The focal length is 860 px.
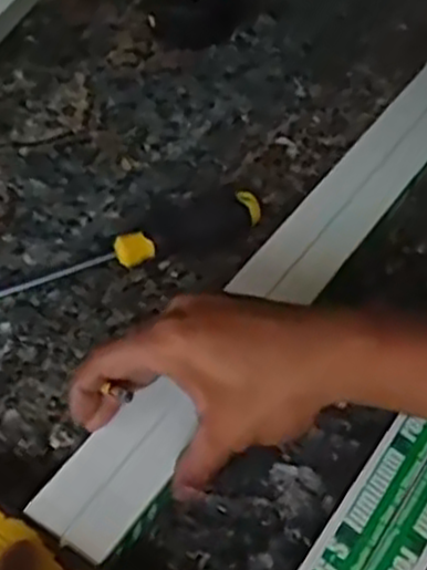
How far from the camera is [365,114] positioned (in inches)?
28.06

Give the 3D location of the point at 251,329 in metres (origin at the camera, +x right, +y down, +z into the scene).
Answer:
(0.018, 0.022, 0.417)

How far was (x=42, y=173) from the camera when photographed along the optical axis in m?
0.643

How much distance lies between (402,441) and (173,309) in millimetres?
150

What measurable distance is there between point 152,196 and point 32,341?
154mm

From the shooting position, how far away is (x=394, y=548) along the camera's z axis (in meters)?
0.436

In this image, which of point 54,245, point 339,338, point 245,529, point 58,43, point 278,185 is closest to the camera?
point 339,338

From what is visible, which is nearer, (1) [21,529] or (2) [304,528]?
(1) [21,529]

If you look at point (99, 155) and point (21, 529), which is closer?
point (21, 529)

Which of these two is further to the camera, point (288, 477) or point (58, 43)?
point (58, 43)

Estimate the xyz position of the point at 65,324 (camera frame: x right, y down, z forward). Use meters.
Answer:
(-0.096, 0.026, 0.551)

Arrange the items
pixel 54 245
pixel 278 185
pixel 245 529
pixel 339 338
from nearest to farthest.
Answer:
pixel 339 338
pixel 245 529
pixel 54 245
pixel 278 185

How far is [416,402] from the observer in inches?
16.19

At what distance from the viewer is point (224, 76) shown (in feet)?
2.381

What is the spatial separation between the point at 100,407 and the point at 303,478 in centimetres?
12.4

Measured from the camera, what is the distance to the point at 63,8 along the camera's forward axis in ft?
2.567

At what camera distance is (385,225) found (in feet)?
2.044

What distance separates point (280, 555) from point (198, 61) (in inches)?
17.17

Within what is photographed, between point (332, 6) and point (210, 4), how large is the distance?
0.492 feet

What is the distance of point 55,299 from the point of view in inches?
22.08

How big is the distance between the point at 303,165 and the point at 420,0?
240mm

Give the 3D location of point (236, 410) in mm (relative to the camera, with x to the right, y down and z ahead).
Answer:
(11, 62, 425)

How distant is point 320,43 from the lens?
79.7 centimetres
